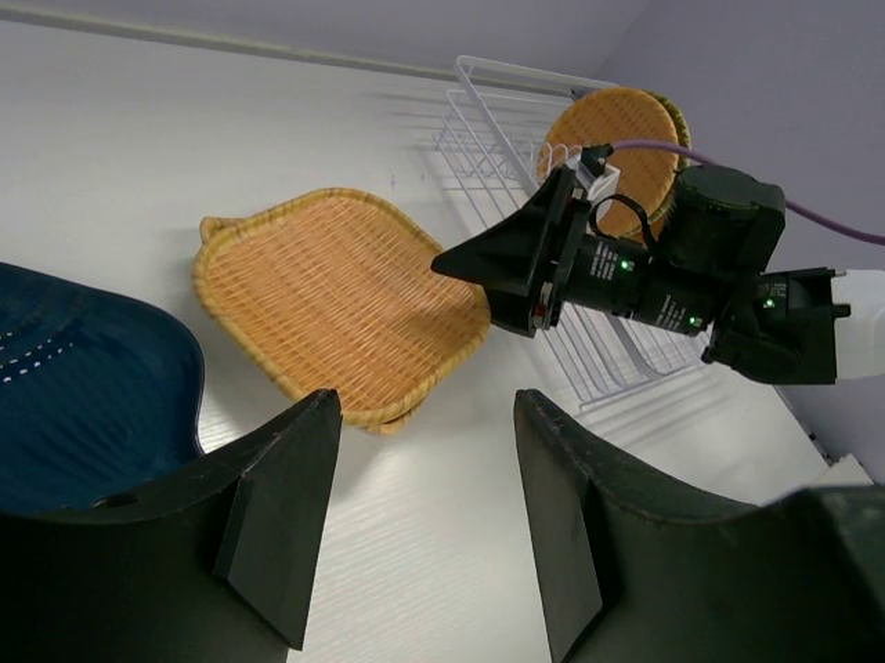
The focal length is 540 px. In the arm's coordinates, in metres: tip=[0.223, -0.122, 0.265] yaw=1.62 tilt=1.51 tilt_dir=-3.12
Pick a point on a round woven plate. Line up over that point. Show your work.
Round woven plate: pixel (321, 283)
Where the gripper would land: (256, 576)
Offset right in the picture ≈ 0.000 m
Offset up in the picture ≈ 0.201 m
Picture right, in the arm's axes = (cos(yaw), sin(yaw)) = (cos(1.62), sin(1.62)) = (-0.049, 0.999)
Picture up, in the arm's axes = (-sin(yaw), cos(yaw)) = (-0.999, -0.049)
Move = offset right × picture right + offset up × picture up = 0.000 × (-0.049, 0.999) + 0.201 × (-0.999, -0.049) = (-0.201, -0.010) m
New position = tip + move = (0.223, -0.122) + (-0.201, -0.010) = (0.022, -0.132) m
Length of the move = √((-0.201)² + (-0.010)²) = 0.201 m
Lined up to begin with (within 0.02 m)? 0.201 ≥ 0.02, so no
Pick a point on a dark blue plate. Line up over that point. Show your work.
Dark blue plate: pixel (100, 369)
Where the gripper would land: (256, 576)
Offset right in the picture ≈ -0.125 m
Offset up in the picture ≈ 0.111 m
Picture right, in the arm's axes = (cos(yaw), sin(yaw)) = (cos(1.62), sin(1.62)) = (-0.049, 0.999)
Picture up, in the arm's axes = (-sin(yaw), cos(yaw)) = (-0.999, -0.049)
Move = offset right × picture right + offset up × picture up = -0.125 × (-0.049, 0.999) + 0.111 × (-0.999, -0.049) = (-0.105, -0.130) m
New position = tip + move = (0.223, -0.122) + (-0.105, -0.130) = (0.118, -0.252) m
Length of the move = √((-0.105)² + (-0.130)²) = 0.167 m
Lined up to begin with (within 0.02 m)? 0.167 ≥ 0.02, so no
